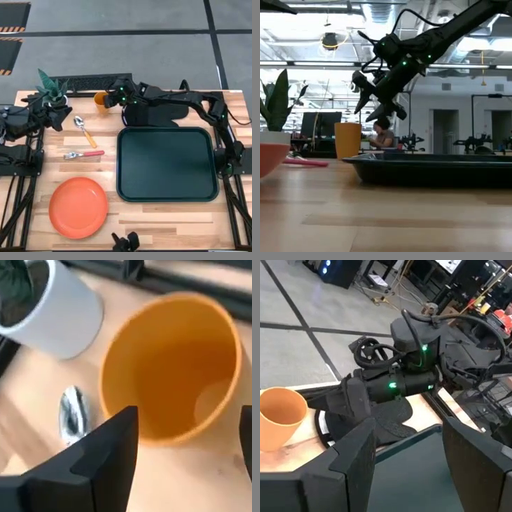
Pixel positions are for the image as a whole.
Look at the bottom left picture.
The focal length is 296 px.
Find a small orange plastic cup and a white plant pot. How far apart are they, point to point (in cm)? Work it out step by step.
Small orange plastic cup: pixel (172, 365), depth ≈ 20.1 cm
White plant pot: pixel (51, 305), depth ≈ 28.2 cm
Difference in the image plane ≈ 12.8 cm
Depth difference = 28.2 - 20.1 = 8.1 cm
Distance = sqrt(difference in the image plane^2 + depth difference^2) = sqrt(12.8^2 + 8.1^2) = 15.1 cm
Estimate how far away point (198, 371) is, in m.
0.219
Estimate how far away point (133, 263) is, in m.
0.303
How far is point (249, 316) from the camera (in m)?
0.234
